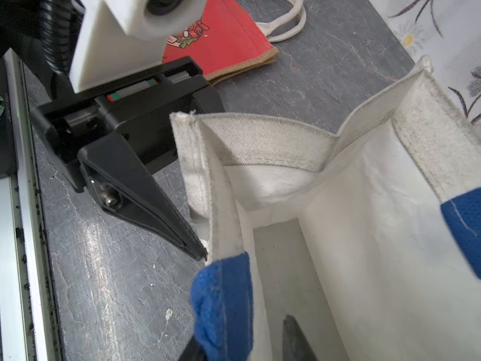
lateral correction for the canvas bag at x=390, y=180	right
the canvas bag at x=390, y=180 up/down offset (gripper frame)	up by 2.2 cm
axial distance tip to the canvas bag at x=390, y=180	10.4 cm
